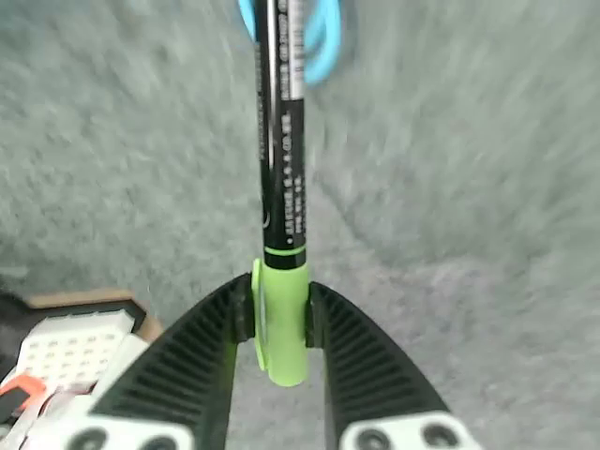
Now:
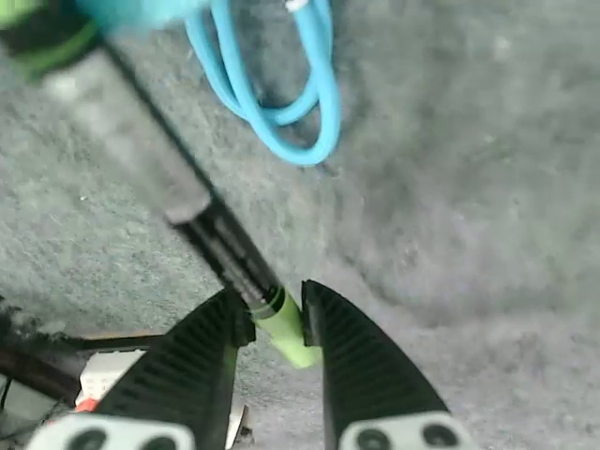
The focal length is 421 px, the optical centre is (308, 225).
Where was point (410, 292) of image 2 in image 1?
[375, 230]
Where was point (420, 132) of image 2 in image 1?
[393, 76]
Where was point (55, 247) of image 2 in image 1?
[45, 177]
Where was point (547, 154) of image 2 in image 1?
[480, 101]
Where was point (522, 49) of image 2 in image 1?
[463, 17]
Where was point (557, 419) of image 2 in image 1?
[493, 379]
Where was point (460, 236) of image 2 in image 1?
[418, 173]
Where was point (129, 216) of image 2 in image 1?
[135, 142]
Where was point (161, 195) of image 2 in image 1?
moved
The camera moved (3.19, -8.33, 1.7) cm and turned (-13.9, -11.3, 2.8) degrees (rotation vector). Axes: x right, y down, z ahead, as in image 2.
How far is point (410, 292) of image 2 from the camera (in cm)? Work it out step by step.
Same point in image 1: (375, 230)
Lens distortion: small
With the camera's turn undone = (375, 230) rotated by (13.9, 11.3, -2.8) degrees = (465, 117)
Shift in y = 117 − 292 = -175 px
Pixels from centre = 117 − 225 = -108 px
Depth = (focal length × move down − pixels from centre × move ahead) ÷ shift = (421 × (-8.33) − (-108) × 1.7) ÷ (-175) = (-3506.93 − (-183.6)) ÷ (-175) = -3323.33 ÷ (-175) = 19.0 cm
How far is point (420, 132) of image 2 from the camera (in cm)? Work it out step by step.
Same point in image 1: (393, 76)
Lens distortion: small
With the camera's turn undone = (393, 76) rotated by (13.9, 11.3, -2.8) degrees = (491, -76)
Shift in y = -76 − 132 = -208 px
Pixels from centre = -76 − 225 = -301 px
Depth = (focal length × move down − pixels from centre × move ahead) ÷ shift = (421 × (-8.33) − (-301) × 1.7) ÷ (-208) = (-3506.93 − (-511.7)) ÷ (-208) = -2995.23 ÷ (-208) = 14.4 cm
